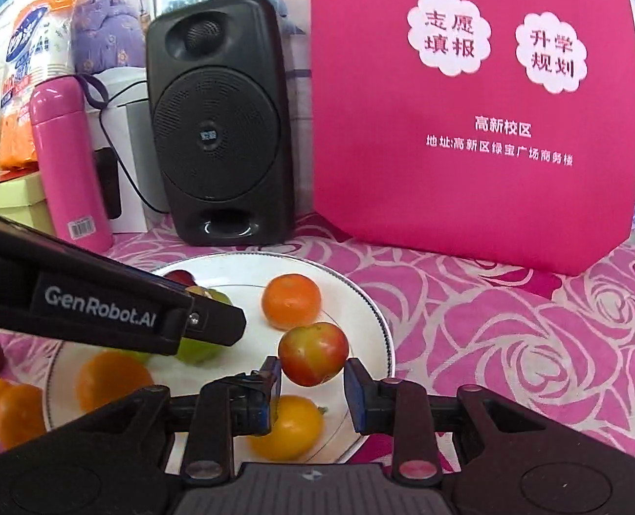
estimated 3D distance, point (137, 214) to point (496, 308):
0.362 meters
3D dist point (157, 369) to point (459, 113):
0.280 meters
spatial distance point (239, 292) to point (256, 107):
0.144 meters
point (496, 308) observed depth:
0.240 meters
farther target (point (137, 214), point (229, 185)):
point (137, 214)
